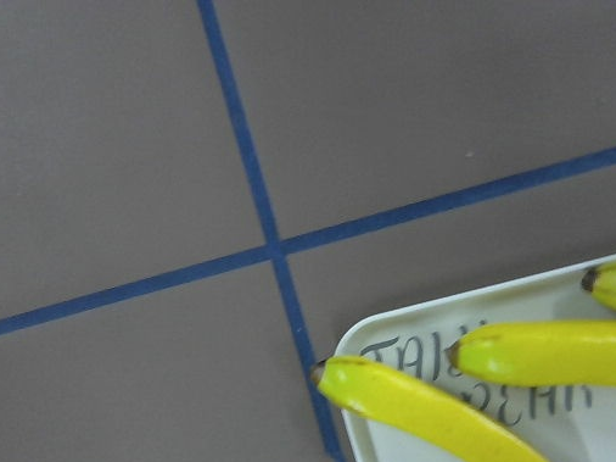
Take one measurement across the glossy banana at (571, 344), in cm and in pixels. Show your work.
Physical span: about 3.4 cm
Opposite edges: (567, 383), (575, 321)
Span in the image = sqrt((575 - 567)^2 + (383 - 321)^2) = 63 px
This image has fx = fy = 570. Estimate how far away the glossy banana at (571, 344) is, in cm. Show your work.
Depth = focal length * physical span / span in the image = 570 * 3.4 / 63 = 30.8 cm
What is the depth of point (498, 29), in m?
0.33
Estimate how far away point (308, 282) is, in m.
0.35
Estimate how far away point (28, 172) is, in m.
0.37
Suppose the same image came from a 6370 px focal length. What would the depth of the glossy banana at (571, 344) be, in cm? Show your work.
Depth = focal length * physical span / span in the image = 6370 * 3.4 / 63 = 343.8 cm
